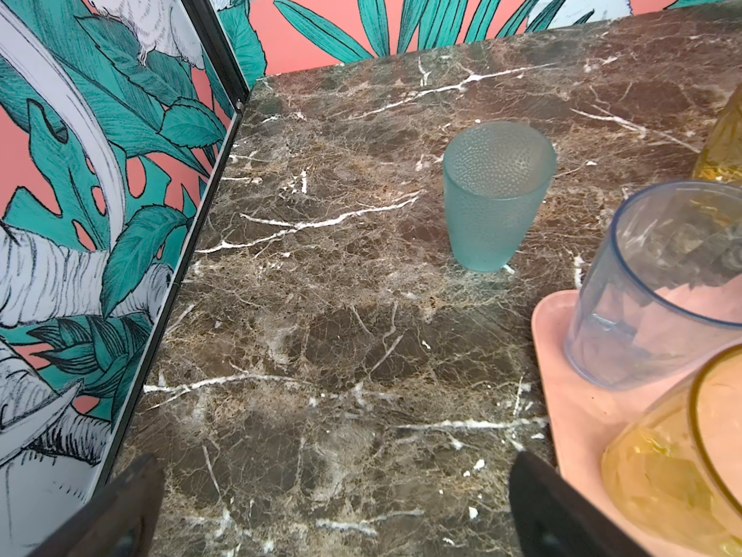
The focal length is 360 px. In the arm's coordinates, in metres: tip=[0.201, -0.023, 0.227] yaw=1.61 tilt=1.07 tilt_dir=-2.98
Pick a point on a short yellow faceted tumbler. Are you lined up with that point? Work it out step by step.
Short yellow faceted tumbler: at (682, 482)
Where the gripper would land if lowered vertically: (390, 508)
Gap right in the image ≈ 0.135 m
Gap up in the image ≈ 0.003 m
Image right, in the arm's axes = (cos(yaw), sin(yaw)) = (cos(1.61), sin(1.61)) = (-0.039, 0.999)
Image up, in the arm's axes = (-sin(yaw), cos(yaw)) = (-0.999, -0.039)
Move = gap right × image right + gap up × image up = 0.135 × (-0.039, 0.999) + 0.003 × (-0.999, -0.039) = (-0.008, 0.135) m
New position = tip + move = (0.201, -0.023) + (-0.008, 0.135) = (0.193, 0.112) m
Length of the move = √((-0.008)² + 0.135²) = 0.135 m
Lined up (within 0.02 m)? 0.135 ≥ 0.02, so no
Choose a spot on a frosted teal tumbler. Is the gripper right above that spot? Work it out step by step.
Frosted teal tumbler: at (500, 159)
Where the gripper would land if lowered vertically: (390, 508)
Gap right in the image ≈ 0.113 m
Gap up in the image ≈ 0.205 m
Image right, in the arm's axes = (cos(yaw), sin(yaw)) = (cos(1.61), sin(1.61)) = (-0.039, 0.999)
Image up, in the arm's axes = (-sin(yaw), cos(yaw)) = (-0.999, -0.039)
Move = gap right × image right + gap up × image up = 0.113 × (-0.039, 0.999) + 0.205 × (-0.999, -0.039) = (-0.209, 0.105) m
New position = tip + move = (0.201, -0.023) + (-0.209, 0.105) = (-0.008, 0.082) m
Length of the move = √((-0.209)² + 0.105²) = 0.234 m
Lined up (within 0.02 m)? 0.234 ≥ 0.02, so no
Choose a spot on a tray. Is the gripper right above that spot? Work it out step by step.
Tray: at (590, 413)
Where the gripper would land if lowered vertically: (390, 508)
Gap right in the image ≈ 0.157 m
Gap up in the image ≈ 0.054 m
Image right, in the arm's axes = (cos(yaw), sin(yaw)) = (cos(1.61), sin(1.61)) = (-0.039, 0.999)
Image up, in the arm's axes = (-sin(yaw), cos(yaw)) = (-0.999, -0.039)
Move = gap right × image right + gap up × image up = 0.157 × (-0.039, 0.999) + 0.054 × (-0.999, -0.039) = (-0.060, 0.155) m
New position = tip + move = (0.201, -0.023) + (-0.060, 0.155) = (0.141, 0.132) m
Length of the move = √((-0.060)² + 0.155²) = 0.166 m
Lined up (within 0.02 m)? 0.166 ≥ 0.02, so no
